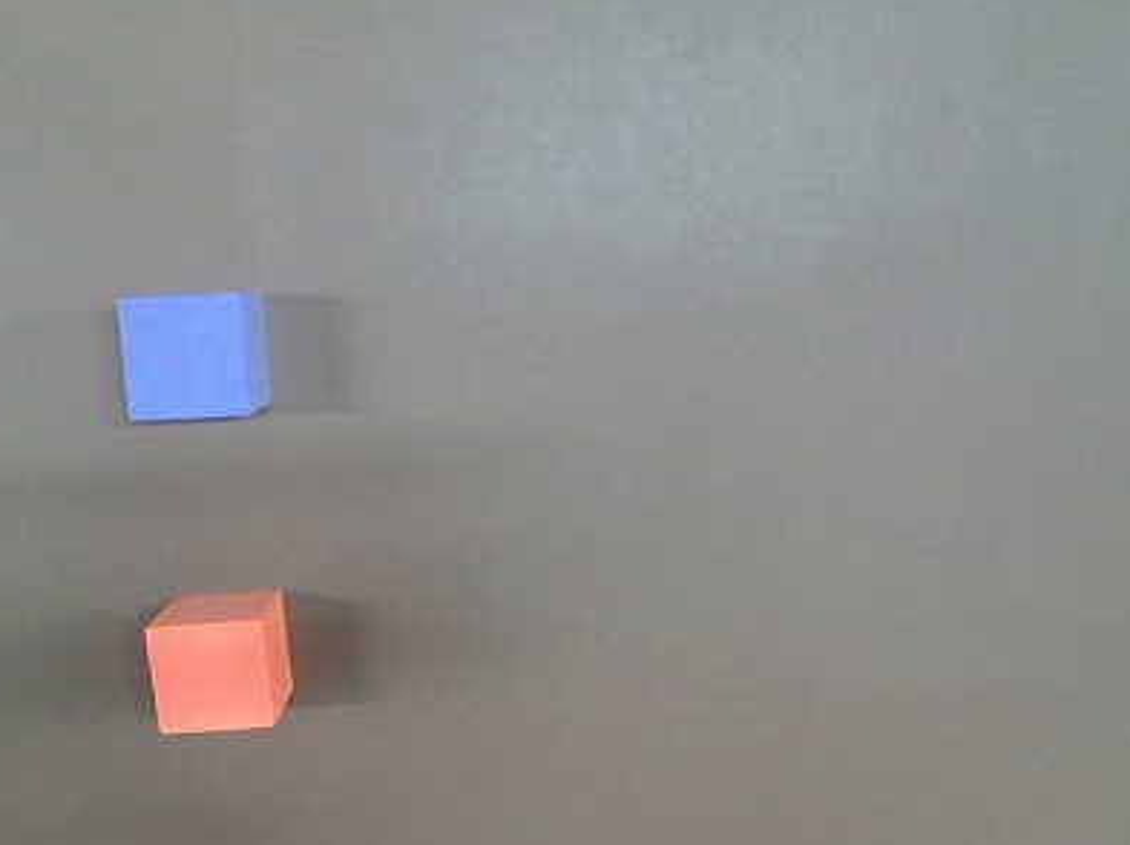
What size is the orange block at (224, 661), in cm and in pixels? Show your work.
Actual size ≈ 7.2 cm
Opposite edges: (150, 667), (287, 657)
Size in pixels = √((287 - 150)² + (667 - 657)²) = 137 px
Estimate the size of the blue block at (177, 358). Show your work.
Actual size ≈ 7.1 cm
Opposite edges: (123, 361), (267, 354)
Size in pixels = √((267 - 123)² + (361 - 354)²) = 144 px
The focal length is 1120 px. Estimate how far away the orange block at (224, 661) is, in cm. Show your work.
Depth = focal length · actual size / size in pixels = 1120 · 7.2 / 137 = 58.9 cm
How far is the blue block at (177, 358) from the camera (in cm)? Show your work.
Depth = focal length · actual size / size in pixels = 1120 · 7.1 / 144 = 55.2 cm
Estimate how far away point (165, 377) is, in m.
0.555
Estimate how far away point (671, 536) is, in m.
0.639
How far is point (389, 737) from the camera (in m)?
0.666
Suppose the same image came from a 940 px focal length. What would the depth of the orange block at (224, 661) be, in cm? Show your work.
Depth = focal length · actual size / size in pixels = 940 · 7.2 / 137 = 49.4 cm
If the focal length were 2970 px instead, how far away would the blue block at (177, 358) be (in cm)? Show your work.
Depth = focal length · actual size / size in pixels = 2970 · 7.1 / 144 = 146.4 cm
